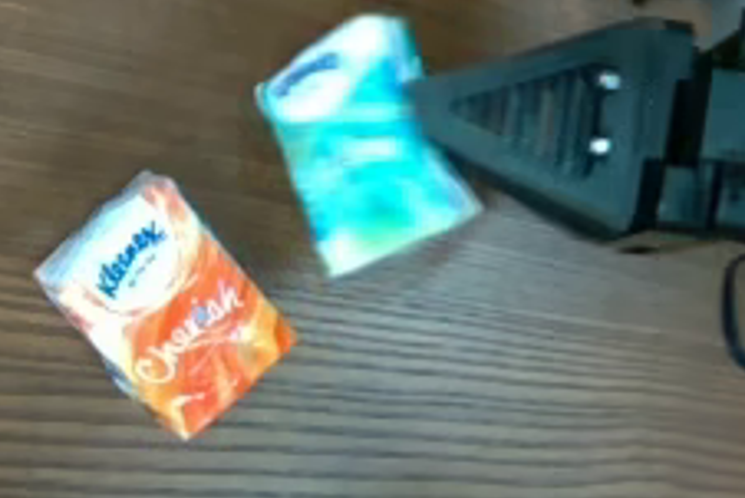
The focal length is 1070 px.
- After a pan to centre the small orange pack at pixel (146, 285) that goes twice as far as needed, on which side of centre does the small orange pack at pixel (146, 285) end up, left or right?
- Right.
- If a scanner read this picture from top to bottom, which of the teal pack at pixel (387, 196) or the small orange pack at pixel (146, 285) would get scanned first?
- The teal pack.
